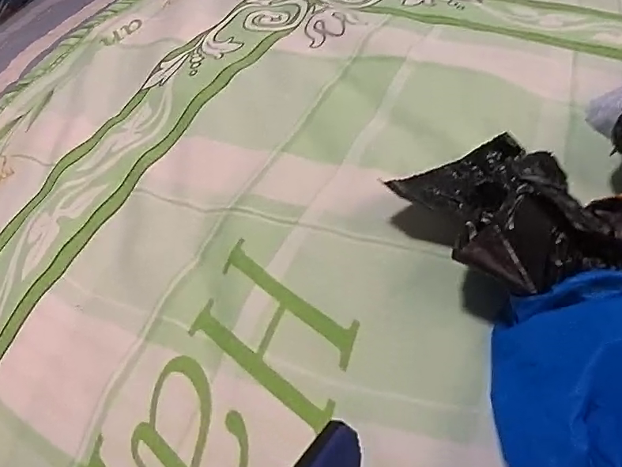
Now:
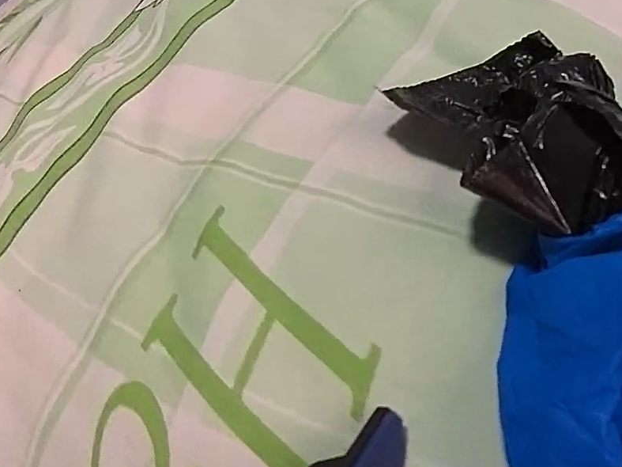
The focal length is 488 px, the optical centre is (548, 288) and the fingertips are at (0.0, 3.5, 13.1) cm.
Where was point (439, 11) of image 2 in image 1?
[393, 86]
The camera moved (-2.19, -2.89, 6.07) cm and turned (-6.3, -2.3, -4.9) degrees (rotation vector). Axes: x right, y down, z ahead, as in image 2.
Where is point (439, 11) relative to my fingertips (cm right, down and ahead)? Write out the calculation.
Same point in image 1: (393, 86)
Lens distortion: too large to triangulate
Depth by eye ≈ 22.7 cm
Right of the camera ≈ -5.9 cm
Down from the camera ≈ -14.9 cm
Offset = (right, down, depth) − fingertips = (-5.9, -14.9, 22.7) − (0.0, 3.5, 13.1) = (-5.9, -18.4, 9.6) cm
If I closed now, would that point be between the fingertips? no
